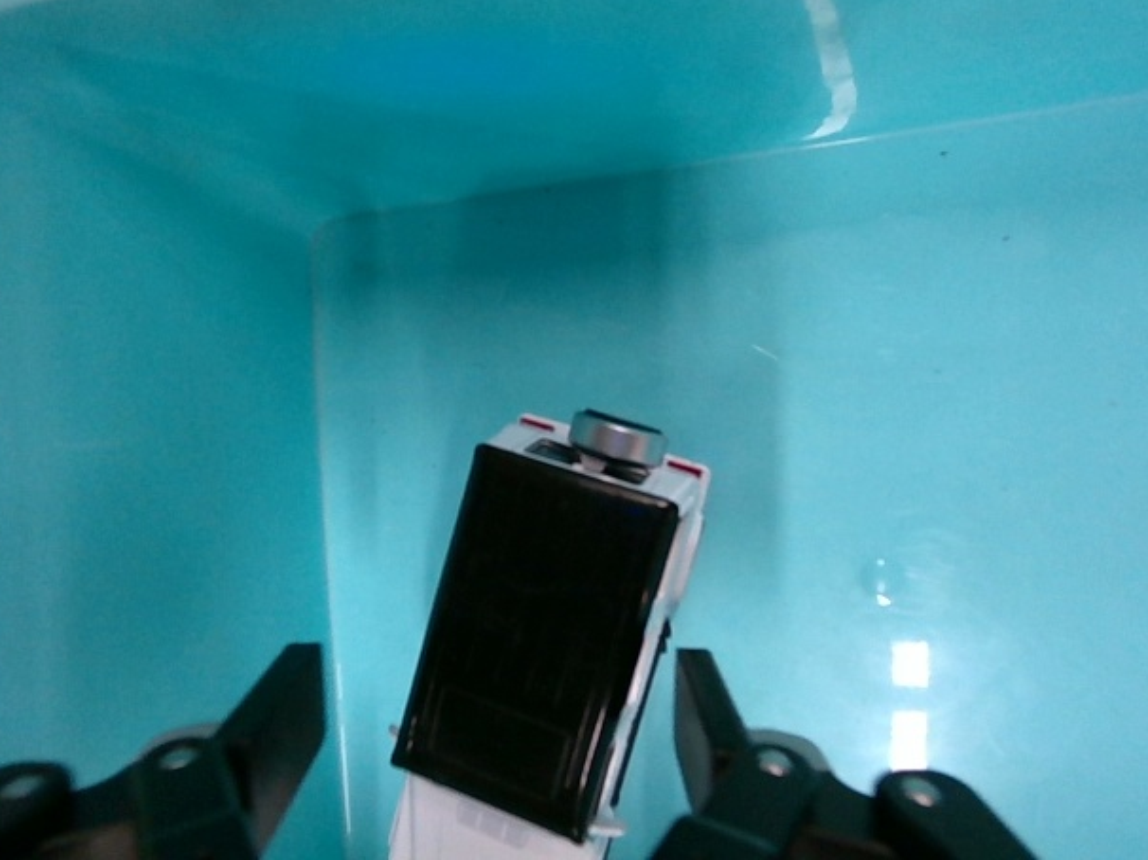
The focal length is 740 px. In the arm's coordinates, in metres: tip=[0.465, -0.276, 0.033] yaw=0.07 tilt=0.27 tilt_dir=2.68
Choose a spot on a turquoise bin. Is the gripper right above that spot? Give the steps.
Turquoise bin: pixel (296, 216)
Going straight down, the gripper lands at: (503, 675)
Error right in the picture ≈ -0.069 m
Error up in the picture ≈ 0.116 m
Picture right, in the arm's axes = (cos(yaw), sin(yaw)) = (cos(0.07), sin(0.07)) = (0.998, 0.070)
Picture up, in the arm's axes = (-sin(yaw), cos(yaw)) = (-0.070, 0.998)
Move = error right * picture right + error up * picture up = -0.069 * (0.998, 0.070) + 0.116 * (-0.070, 0.998) = (-0.077, 0.111) m
Goal = tip + move = (0.465, -0.276) + (-0.077, 0.111) = (0.388, -0.165) m
Distance to move = sqrt((-0.077)^2 + 0.111^2) = 0.135 m
Lined up (within 0.02 m)? 0.135 >= 0.02, so no
